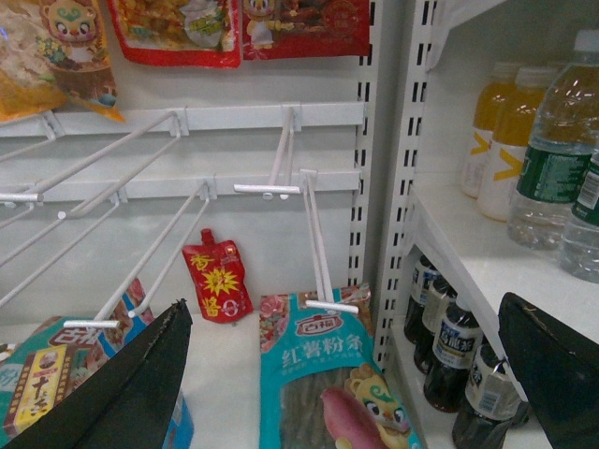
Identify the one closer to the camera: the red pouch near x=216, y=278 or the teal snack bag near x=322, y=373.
Pretty sure it's the teal snack bag.
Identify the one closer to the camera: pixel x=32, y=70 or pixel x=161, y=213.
Pretty sure it's pixel x=32, y=70.
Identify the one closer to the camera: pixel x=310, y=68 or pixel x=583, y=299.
Pretty sure it's pixel x=583, y=299.
